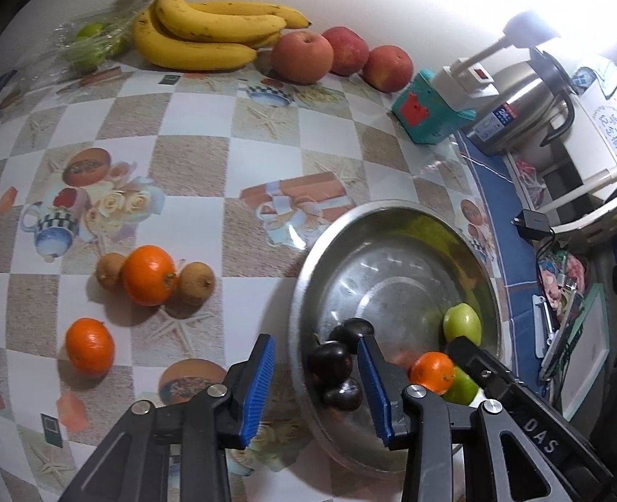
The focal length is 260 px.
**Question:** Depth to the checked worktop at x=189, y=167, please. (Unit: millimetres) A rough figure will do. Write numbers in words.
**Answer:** One hundred eighty-nine millimetres

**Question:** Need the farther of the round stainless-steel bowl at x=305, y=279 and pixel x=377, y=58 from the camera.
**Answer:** Pixel x=377, y=58

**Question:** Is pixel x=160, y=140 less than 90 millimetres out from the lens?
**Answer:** No

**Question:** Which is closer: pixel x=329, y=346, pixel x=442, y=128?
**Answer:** Pixel x=329, y=346

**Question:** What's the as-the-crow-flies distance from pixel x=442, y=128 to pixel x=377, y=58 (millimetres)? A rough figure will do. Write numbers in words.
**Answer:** One hundred forty millimetres

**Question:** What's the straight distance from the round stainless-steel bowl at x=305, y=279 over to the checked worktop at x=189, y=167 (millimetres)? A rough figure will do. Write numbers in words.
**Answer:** One hundred thirty millimetres

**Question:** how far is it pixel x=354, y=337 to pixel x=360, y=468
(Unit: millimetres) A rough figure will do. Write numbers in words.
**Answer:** Ninety-five millimetres

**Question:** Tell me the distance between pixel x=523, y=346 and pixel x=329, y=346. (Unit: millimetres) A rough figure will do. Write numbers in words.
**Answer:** Three hundred forty-eight millimetres

